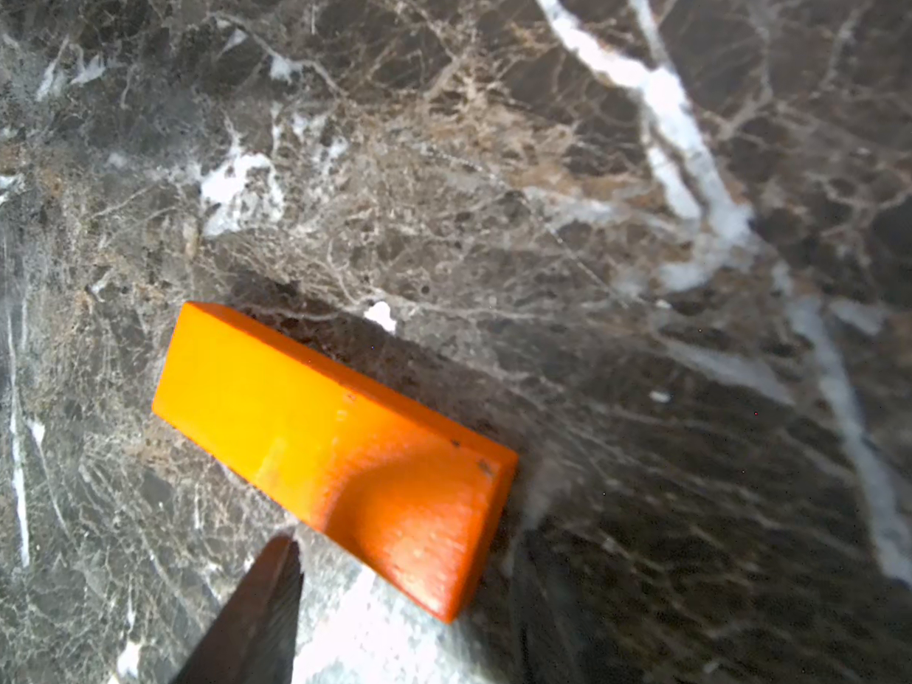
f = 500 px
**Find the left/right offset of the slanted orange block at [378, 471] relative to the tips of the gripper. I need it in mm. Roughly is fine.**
left 5 millimetres

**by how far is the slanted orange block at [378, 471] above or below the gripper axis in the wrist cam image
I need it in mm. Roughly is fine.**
up 13 millimetres

